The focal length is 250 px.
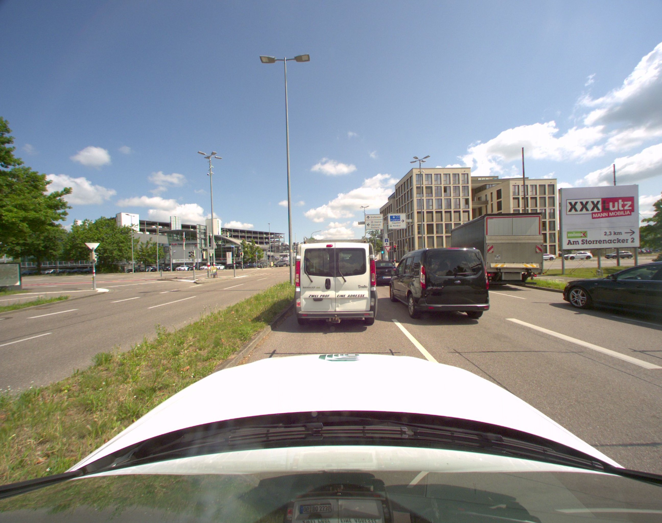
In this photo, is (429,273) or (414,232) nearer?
(429,273)

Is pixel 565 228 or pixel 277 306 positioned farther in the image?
pixel 565 228

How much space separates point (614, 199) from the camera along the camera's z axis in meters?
17.0

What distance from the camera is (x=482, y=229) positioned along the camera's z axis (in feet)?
41.2

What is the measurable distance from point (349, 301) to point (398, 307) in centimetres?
315

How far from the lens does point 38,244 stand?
5019cm

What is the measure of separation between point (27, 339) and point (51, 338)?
0.58 meters

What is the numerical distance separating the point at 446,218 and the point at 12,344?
77.1 meters

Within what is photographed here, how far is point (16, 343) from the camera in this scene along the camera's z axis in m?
5.23

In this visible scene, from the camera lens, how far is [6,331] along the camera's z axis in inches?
255

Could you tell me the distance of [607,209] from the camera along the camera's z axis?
17.1 meters

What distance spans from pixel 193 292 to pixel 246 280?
25.3 ft

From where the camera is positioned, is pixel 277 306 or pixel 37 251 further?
pixel 37 251

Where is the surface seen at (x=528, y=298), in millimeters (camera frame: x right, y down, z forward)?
(7329, 1447, 9394)

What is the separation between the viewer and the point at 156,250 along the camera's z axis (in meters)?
54.8

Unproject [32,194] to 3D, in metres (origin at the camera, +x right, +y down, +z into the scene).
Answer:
(-26.81, -5.69, 21.92)

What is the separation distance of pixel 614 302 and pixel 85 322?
1472cm

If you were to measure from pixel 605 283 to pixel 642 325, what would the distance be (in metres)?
1.72

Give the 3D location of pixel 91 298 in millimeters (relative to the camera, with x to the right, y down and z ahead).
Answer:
(-13775, 2144, 13979)

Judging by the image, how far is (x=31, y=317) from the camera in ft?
28.0

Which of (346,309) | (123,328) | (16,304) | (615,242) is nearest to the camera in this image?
(346,309)

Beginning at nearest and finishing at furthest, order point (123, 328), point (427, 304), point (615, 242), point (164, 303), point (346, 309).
point (346, 309) < point (427, 304) < point (123, 328) < point (164, 303) < point (615, 242)

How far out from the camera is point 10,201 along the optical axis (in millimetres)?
18156
